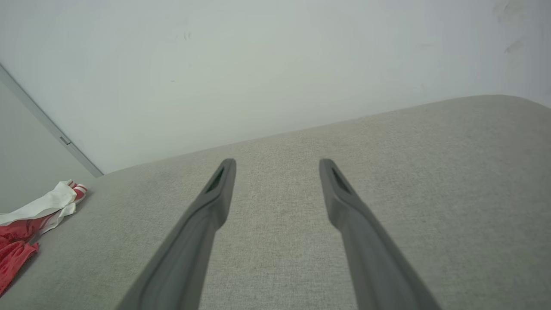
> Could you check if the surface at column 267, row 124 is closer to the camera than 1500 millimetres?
Yes
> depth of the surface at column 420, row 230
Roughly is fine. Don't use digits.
Two hundred three millimetres
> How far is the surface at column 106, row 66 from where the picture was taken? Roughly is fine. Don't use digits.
Six hundred millimetres
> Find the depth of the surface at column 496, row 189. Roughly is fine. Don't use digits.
Two hundred thirteen millimetres
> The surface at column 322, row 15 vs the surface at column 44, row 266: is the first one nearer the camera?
No
